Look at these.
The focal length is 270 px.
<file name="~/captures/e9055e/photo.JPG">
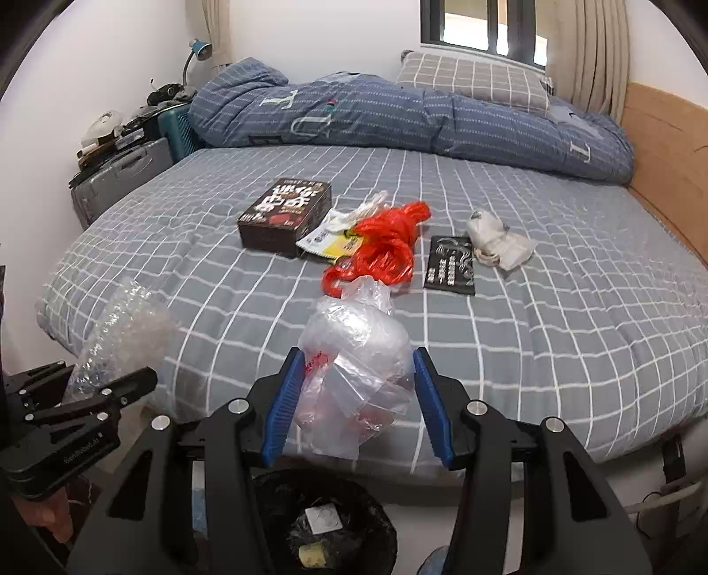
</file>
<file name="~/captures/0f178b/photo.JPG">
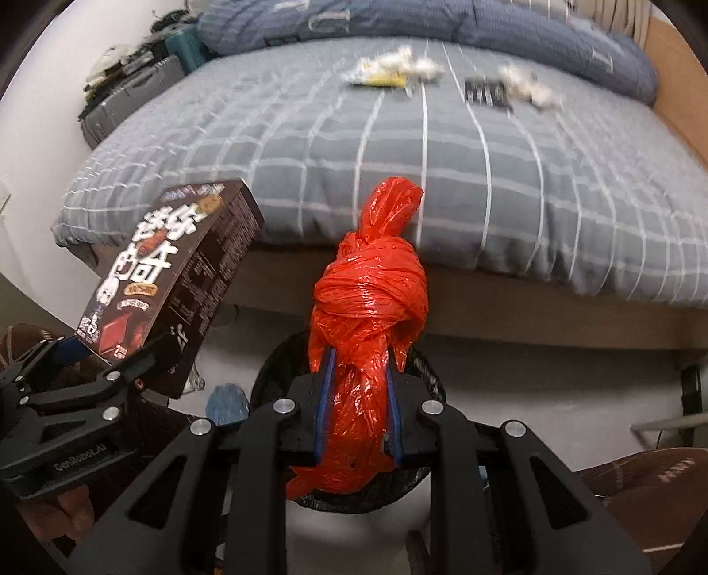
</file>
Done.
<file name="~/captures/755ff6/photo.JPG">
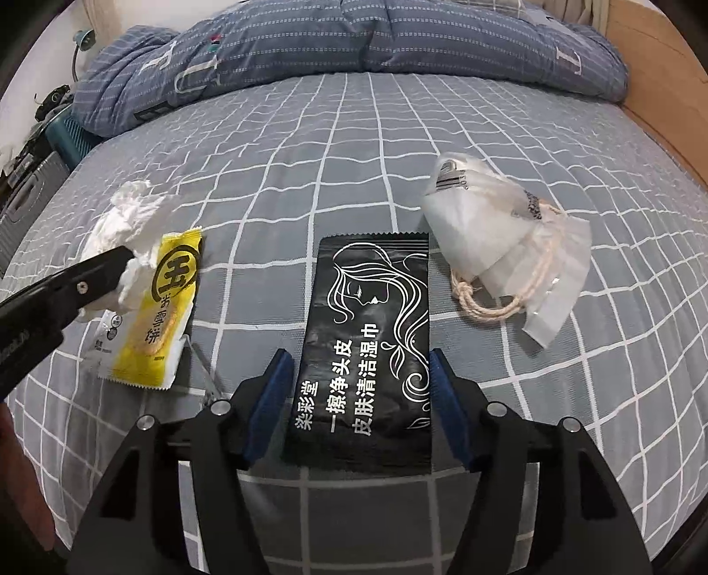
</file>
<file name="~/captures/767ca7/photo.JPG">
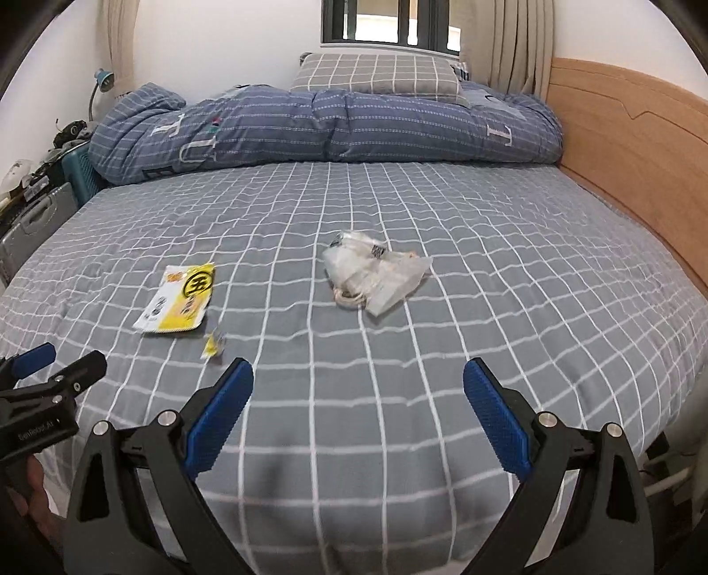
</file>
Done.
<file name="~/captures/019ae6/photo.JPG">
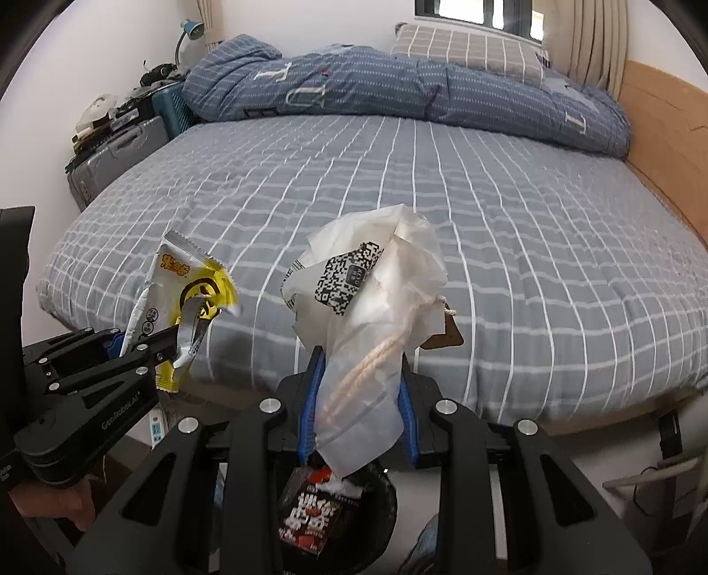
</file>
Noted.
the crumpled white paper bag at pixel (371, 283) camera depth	4 inches
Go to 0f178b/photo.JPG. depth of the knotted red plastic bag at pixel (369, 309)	5 inches
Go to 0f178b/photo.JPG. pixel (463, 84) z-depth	11 inches
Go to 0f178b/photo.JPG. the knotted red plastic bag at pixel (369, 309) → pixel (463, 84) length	14 inches
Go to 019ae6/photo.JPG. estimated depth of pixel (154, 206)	15 inches
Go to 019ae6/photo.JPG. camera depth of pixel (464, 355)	8 inches
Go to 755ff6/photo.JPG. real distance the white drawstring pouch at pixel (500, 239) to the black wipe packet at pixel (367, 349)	3 inches
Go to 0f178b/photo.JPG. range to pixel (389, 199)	6 inches
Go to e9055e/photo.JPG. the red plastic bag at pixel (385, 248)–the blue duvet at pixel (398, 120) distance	25 inches
